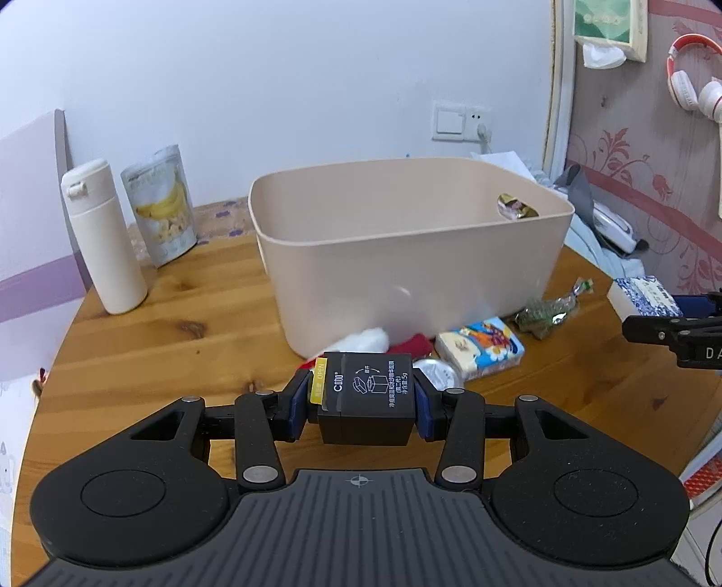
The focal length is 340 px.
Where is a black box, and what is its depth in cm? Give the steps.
Pixel: (367, 396)
Endpoints: (310, 397), (414, 401)
Apparent size = sqrt((414 - 310)^2 + (401 - 397)^2) = 104 px
Real size ≈ 3.9 cm
Distance = focal length * real size / apparent size = 340 * 3.9 / 104 = 12.8 cm
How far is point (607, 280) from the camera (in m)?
0.379
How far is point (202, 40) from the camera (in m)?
0.432
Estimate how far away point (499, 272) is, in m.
0.259
